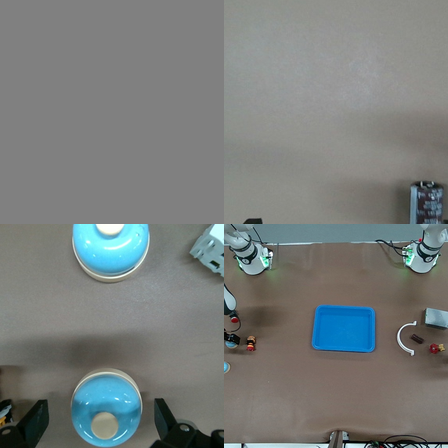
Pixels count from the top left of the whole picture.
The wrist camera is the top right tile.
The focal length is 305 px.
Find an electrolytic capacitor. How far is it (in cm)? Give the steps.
Position in the image: (428, 210)
Edges: (410, 210), (443, 211)
Apparent span = √((443 - 410)² + (211 - 210)²) = 33 px
Actual span ≈ 2.9 cm
Distance = focal length · actual span / apparent span = 305 · 2.9 / 33 = 26.8 cm
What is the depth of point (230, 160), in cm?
31.0
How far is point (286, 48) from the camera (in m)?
0.298
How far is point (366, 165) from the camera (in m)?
0.296
